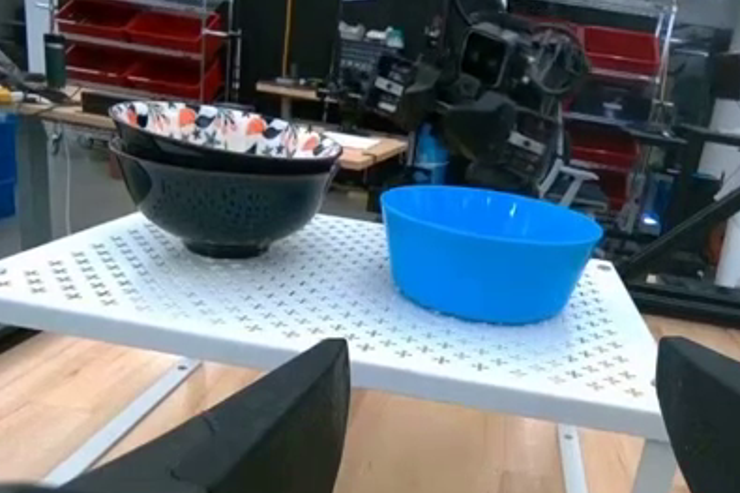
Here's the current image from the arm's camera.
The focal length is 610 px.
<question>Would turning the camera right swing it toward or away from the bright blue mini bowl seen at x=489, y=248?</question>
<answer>toward</answer>
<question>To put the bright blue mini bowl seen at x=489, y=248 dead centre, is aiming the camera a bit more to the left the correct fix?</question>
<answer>no</answer>
